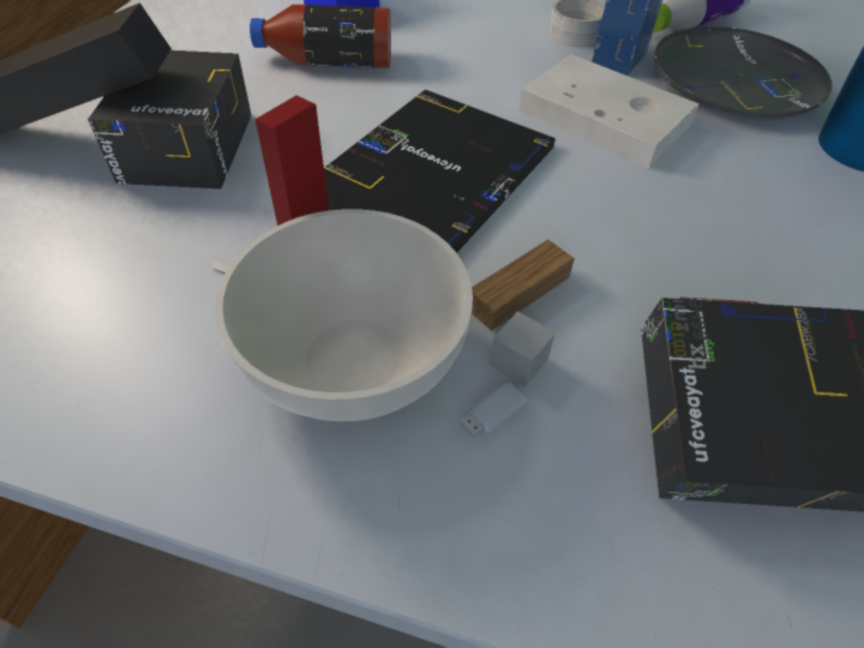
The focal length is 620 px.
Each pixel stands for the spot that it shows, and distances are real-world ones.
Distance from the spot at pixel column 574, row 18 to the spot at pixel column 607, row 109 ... 240mm
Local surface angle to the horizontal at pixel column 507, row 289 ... 0°
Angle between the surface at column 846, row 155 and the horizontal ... 85°
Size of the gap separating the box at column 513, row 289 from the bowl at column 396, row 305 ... 26mm
